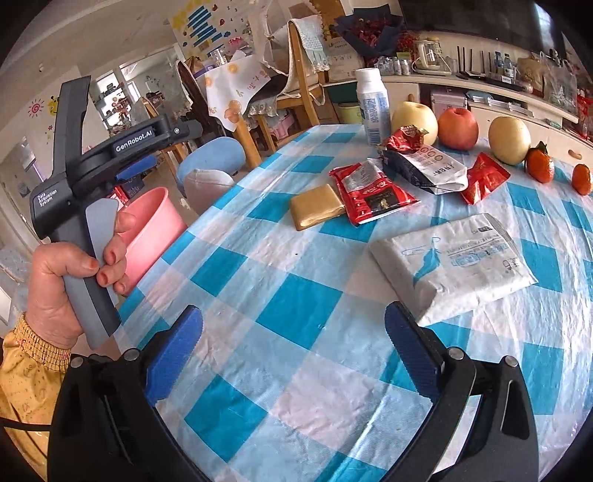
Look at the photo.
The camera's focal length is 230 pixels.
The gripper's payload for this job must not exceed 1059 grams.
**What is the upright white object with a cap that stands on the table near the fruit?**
A white bottle

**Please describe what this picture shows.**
A hand-held gripper is positioned over a table with a blue and white checked cover, on which fruit, a bottle and several packets are lying, with a furnished room in the background.

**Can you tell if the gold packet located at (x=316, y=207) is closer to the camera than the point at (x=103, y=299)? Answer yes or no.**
No.

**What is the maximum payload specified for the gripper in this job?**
The maximum payload specified is 1059 grams.

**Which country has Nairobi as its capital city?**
Nairobi is the capital city of Kenya.

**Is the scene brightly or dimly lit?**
Brightly lit

